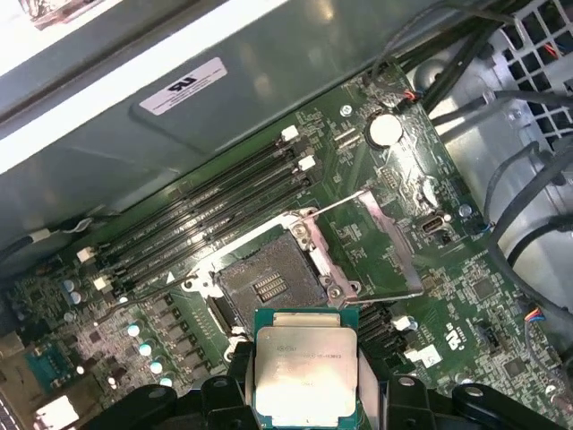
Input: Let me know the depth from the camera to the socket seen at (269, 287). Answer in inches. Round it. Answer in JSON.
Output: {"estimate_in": 9}
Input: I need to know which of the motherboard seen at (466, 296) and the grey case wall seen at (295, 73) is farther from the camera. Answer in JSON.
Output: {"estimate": "motherboard"}
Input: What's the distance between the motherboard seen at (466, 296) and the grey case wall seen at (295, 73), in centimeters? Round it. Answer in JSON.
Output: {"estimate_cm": 18}
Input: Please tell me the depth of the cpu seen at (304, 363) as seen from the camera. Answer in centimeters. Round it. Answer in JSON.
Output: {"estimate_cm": 15}
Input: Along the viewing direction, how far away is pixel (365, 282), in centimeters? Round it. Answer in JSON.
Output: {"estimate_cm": 23}
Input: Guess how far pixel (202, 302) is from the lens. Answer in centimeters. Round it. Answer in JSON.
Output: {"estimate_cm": 24}
